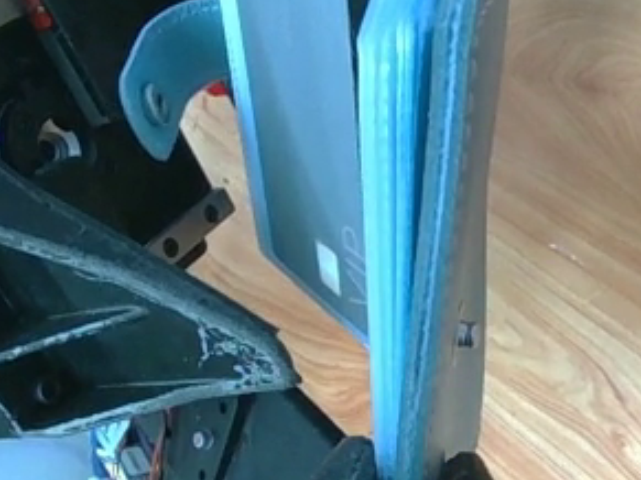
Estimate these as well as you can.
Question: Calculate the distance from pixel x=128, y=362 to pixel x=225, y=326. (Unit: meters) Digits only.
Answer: 0.035

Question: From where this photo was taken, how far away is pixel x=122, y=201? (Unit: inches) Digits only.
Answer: 11.3

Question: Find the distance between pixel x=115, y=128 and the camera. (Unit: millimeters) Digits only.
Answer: 288

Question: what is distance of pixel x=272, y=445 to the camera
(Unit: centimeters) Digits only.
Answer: 44.5

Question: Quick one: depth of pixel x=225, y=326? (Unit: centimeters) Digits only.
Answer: 20.4

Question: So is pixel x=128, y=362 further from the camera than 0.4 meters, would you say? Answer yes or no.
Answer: no

